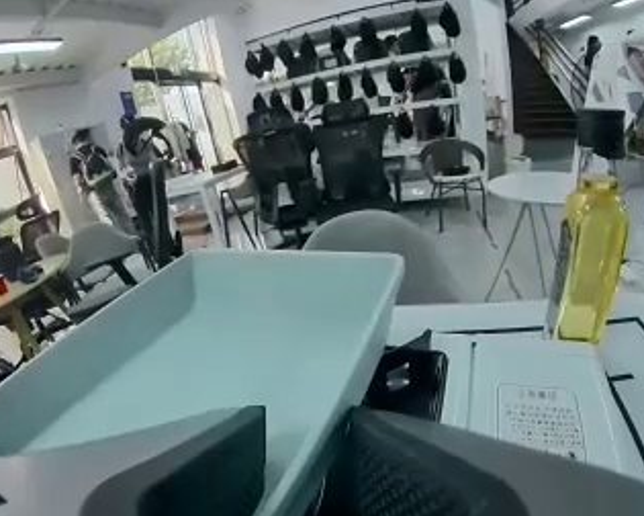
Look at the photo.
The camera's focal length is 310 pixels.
**In this picture, how far from the camera is the point at (352, 54) (metres)? Digits only.**
2.55

**Find the depth of the point at (407, 330). Measure in metres. Digits only.**
0.32

**What is the distance between the camera and the point at (379, 123) (metres)? Digits only.**
2.05

**Check whether the point at (375, 246) lies at a greater depth than the point at (274, 44).**
no

**Kindly provide the distance between the point at (274, 44) and the point at (375, 246). Measure in metres. Digits only.**
2.83

